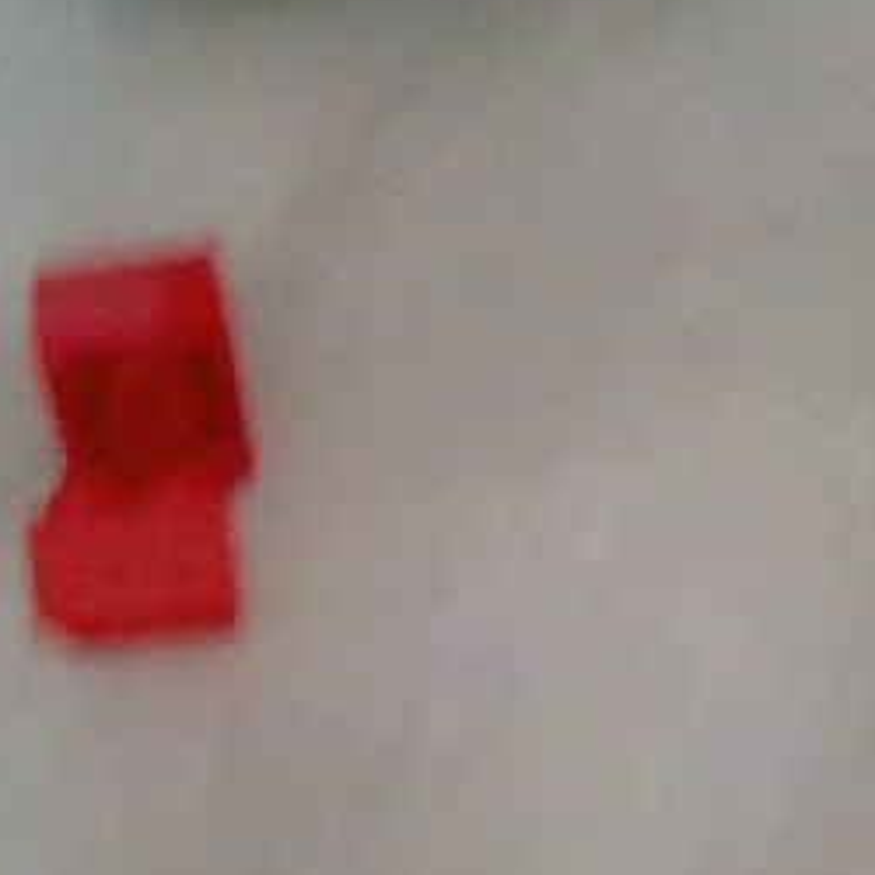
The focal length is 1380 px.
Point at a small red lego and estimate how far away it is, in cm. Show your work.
Pixel: (134, 561)
Edge pixels: (64, 448), (253, 448)
Size in pixels = 253 - 64 = 189 px
Physical size ≈ 3.1 cm
Distance from the camera = focal length · physical size / size in pixels = 1380 · 3.1 / 189 = 22.6 cm
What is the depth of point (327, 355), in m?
0.255
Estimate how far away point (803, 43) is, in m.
0.281
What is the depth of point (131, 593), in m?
0.215
